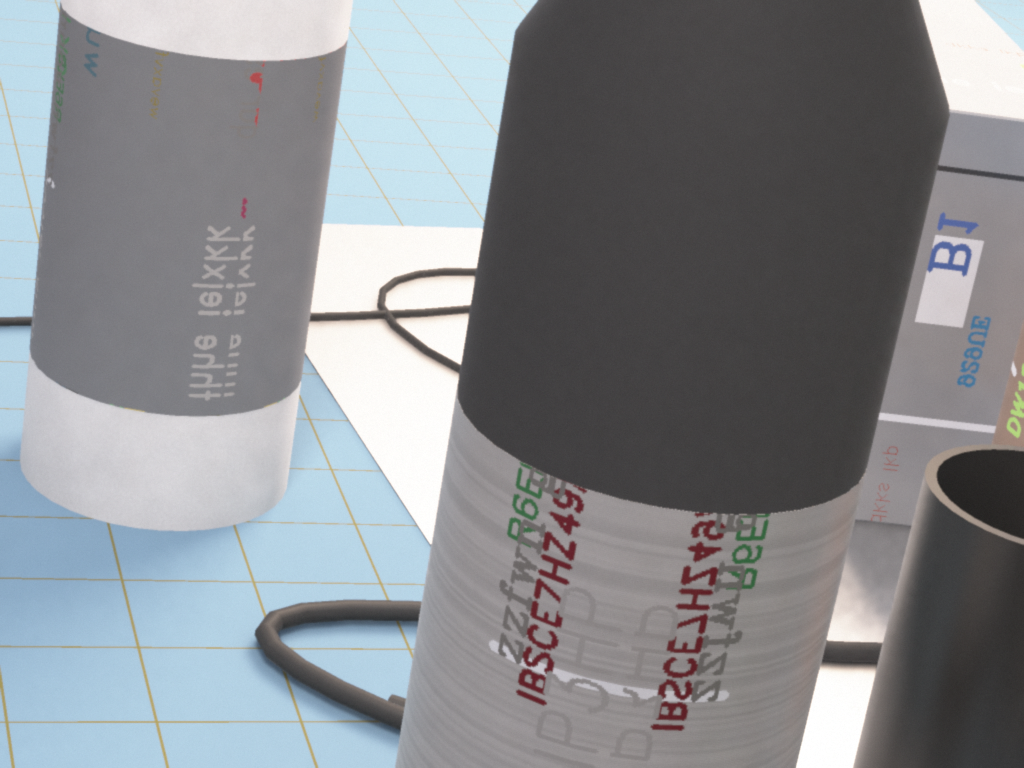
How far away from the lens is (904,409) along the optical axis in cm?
84.7

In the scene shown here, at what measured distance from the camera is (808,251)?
462mm

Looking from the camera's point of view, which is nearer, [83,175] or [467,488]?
[467,488]

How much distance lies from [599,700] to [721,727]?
0.088ft

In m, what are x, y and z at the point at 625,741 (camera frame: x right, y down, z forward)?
(0.023, 0.073, 0.500)

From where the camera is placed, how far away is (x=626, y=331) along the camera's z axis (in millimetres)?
469

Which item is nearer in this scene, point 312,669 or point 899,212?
point 899,212

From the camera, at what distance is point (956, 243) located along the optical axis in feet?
2.704

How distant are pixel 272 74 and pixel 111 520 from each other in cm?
15.3

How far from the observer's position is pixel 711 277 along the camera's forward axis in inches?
18.16

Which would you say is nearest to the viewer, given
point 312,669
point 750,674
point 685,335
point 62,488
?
point 685,335

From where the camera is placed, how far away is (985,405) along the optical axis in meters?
0.849

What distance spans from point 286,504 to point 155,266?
105 mm

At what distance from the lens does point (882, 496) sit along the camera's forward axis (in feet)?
2.822

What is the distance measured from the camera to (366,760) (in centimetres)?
67.0

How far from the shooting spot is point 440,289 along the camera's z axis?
1.009m

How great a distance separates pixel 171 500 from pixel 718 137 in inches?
14.23

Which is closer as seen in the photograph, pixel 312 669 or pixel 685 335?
pixel 685 335

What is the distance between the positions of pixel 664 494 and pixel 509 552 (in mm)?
37

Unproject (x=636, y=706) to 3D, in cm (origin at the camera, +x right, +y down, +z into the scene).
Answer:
(2.5, 6.5, 49.7)

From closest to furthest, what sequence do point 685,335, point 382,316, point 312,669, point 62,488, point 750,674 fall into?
1. point 685,335
2. point 750,674
3. point 312,669
4. point 62,488
5. point 382,316

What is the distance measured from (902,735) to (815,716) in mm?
88

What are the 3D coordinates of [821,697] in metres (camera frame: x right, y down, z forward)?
(0.093, 0.095, 0.741)
